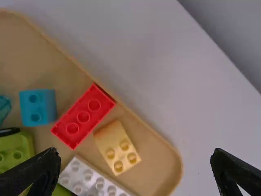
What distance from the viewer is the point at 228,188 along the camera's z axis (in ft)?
0.264

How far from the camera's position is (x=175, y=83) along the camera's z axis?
191mm

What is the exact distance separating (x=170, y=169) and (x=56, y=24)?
21.2 centimetres

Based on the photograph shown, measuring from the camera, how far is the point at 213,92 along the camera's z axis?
7.84 inches

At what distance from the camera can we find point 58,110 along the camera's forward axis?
17.2cm

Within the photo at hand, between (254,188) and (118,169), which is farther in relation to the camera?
(118,169)

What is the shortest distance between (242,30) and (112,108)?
175 millimetres

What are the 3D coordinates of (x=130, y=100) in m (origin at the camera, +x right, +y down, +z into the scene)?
(-0.004, 0.002, 0.184)

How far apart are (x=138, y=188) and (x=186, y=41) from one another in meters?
0.186

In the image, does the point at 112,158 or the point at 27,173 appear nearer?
the point at 27,173

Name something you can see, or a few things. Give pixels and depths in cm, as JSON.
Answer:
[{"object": "yellow-orange block", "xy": [117, 148], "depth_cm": 17.2}, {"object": "red block", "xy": [83, 116], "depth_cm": 16.8}, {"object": "white block", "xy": [91, 179], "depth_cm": 17.3}, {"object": "blue block", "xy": [38, 107], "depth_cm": 14.5}]

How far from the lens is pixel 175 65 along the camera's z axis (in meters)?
0.190

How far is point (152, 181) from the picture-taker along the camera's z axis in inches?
7.60

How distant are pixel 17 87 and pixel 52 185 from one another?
0.124 meters

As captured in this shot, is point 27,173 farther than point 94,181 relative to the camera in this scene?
No

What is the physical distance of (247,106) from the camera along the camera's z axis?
208mm

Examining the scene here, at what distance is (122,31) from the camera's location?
17.8 centimetres

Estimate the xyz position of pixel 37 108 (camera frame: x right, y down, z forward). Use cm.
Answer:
(-8.9, 0.8, 14.4)
